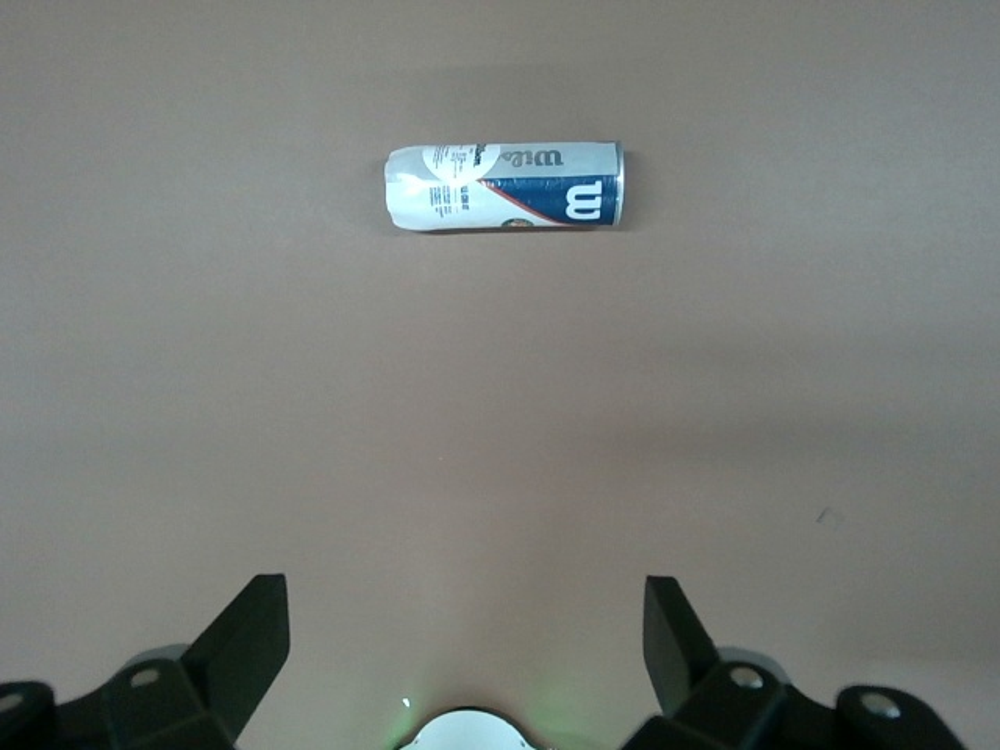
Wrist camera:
Question: Verify: width of the can @ (471, 186) > 40 millimeters? Reply YES or NO.
Answer: YES

Question: distance from camera to the can @ (471, 186) in mm? No need to be exact.
Answer: 529 millimeters

Question: Compute the real length of the can @ (471, 186). (Unit: mm) No need to be exact.
Answer: 207 millimeters

